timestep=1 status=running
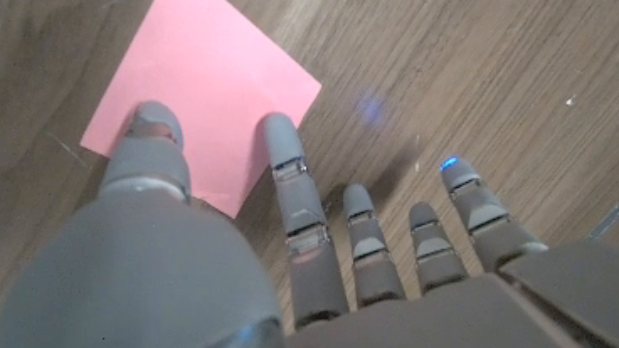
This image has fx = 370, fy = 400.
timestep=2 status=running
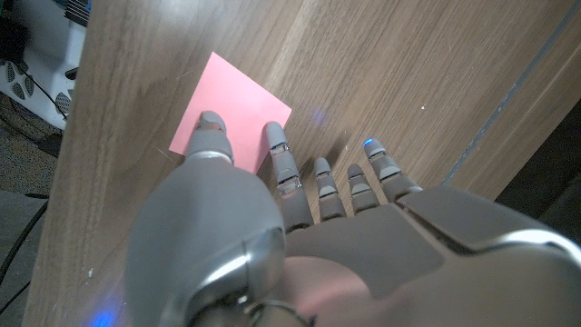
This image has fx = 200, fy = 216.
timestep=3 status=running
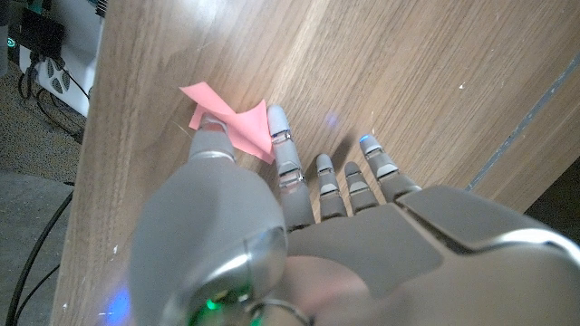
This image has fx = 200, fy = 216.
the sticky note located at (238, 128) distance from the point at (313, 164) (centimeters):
8.4
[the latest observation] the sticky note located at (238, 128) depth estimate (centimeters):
16.0
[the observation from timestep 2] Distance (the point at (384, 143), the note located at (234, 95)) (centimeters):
19.1
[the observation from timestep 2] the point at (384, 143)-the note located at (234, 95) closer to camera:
note located at (234, 95)
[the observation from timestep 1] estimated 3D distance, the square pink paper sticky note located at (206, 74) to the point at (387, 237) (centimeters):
15.2
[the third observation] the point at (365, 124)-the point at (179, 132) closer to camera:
point at (179, 132)
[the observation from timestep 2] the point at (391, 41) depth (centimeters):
19.8
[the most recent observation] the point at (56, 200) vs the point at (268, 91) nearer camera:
point at (268, 91)
